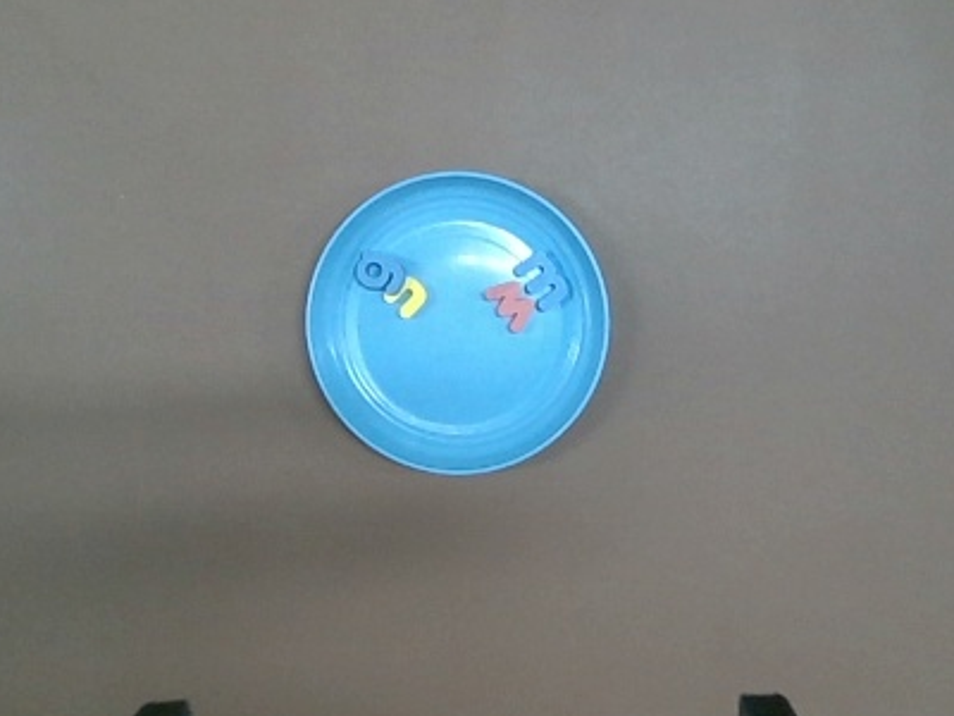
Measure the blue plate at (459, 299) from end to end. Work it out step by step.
Real size ≈ 19.7 cm
Edge pixels: (306, 323), (609, 323)
Size in the image = 609 − 306 = 303 px
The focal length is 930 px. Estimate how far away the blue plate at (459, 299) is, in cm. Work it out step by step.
Distance = focal length × real size ÷ size in the image = 930 × 19.7 ÷ 303 = 60.5 cm
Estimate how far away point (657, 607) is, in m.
0.651
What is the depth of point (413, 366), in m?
0.621
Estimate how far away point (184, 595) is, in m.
0.642
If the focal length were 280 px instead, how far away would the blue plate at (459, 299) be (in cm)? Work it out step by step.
Distance = focal length × real size ÷ size in the image = 280 × 19.7 ÷ 303 = 18.2 cm
